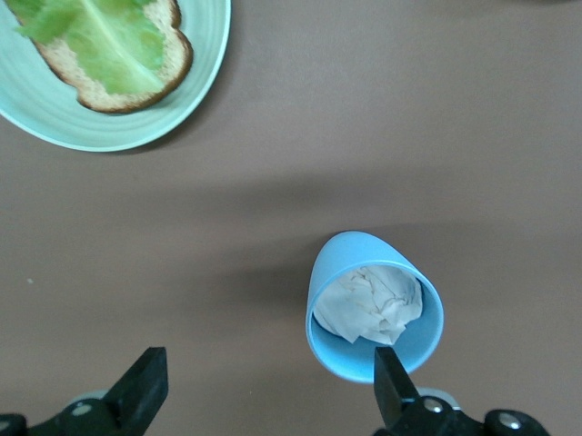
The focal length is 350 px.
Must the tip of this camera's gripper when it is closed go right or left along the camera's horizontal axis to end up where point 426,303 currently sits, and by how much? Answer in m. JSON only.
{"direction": "right", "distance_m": 0.096}

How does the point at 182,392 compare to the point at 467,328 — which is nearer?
the point at 467,328

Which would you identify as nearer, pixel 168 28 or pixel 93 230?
pixel 168 28

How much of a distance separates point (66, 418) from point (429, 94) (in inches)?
11.09

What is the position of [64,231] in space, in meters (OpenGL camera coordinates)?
(-0.196, -0.008, -0.298)

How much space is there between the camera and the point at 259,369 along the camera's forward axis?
329 mm

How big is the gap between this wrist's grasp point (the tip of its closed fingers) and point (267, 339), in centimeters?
16.3

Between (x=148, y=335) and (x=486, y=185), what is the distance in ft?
1.05

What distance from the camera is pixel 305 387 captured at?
333 millimetres

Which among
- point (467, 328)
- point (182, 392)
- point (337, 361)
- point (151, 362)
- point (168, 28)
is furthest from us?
point (182, 392)

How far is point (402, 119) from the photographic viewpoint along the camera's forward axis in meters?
0.27

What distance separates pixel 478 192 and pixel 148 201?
0.886 feet

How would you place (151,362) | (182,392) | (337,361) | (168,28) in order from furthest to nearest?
(182,392), (168,28), (337,361), (151,362)

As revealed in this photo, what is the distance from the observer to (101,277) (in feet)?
1.01

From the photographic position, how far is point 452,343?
319mm

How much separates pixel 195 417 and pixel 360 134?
308 mm

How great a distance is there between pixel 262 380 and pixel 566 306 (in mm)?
281

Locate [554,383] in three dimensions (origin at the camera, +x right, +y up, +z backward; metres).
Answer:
(0.244, -0.152, -0.328)

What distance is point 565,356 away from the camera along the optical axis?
321mm

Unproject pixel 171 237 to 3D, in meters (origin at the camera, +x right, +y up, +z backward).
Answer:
(-0.104, -0.013, -0.298)

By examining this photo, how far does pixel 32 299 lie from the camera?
0.31 metres

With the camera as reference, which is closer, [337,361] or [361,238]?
[337,361]

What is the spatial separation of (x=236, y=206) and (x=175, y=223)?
5.5 centimetres

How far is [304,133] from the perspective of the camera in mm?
275

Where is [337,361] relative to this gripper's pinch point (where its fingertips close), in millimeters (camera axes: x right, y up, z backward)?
(38, -25, -57)

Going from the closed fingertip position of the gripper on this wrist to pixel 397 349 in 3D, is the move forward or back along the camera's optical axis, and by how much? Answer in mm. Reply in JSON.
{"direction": "forward", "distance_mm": 66}

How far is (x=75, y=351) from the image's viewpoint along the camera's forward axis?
1.074ft
